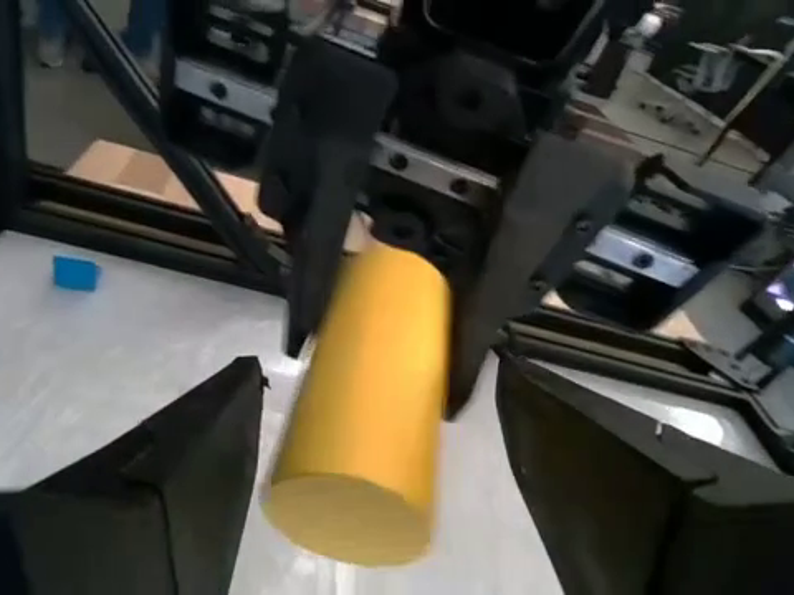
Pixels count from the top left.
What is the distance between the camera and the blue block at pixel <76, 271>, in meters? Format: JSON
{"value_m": 0.404}

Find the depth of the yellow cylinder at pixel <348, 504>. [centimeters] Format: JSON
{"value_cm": 8.6}

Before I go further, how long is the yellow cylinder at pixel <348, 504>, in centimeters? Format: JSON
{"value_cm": 6.6}

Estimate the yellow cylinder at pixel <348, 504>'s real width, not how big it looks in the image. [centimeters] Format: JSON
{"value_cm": 2.6}

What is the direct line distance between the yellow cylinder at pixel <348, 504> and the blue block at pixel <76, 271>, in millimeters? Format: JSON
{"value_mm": 374}

